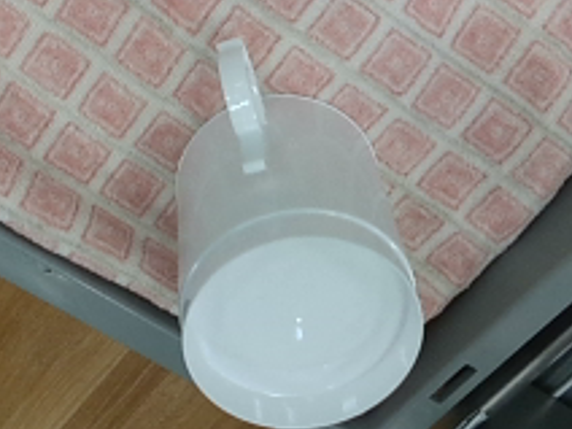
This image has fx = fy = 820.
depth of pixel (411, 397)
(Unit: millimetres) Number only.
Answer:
313
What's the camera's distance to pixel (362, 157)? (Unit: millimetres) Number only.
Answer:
266
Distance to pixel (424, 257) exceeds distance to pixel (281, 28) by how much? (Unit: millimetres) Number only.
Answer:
46
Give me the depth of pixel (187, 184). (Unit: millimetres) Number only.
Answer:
263
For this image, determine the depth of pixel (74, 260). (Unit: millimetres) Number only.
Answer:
276
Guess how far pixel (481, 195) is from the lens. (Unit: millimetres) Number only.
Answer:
293
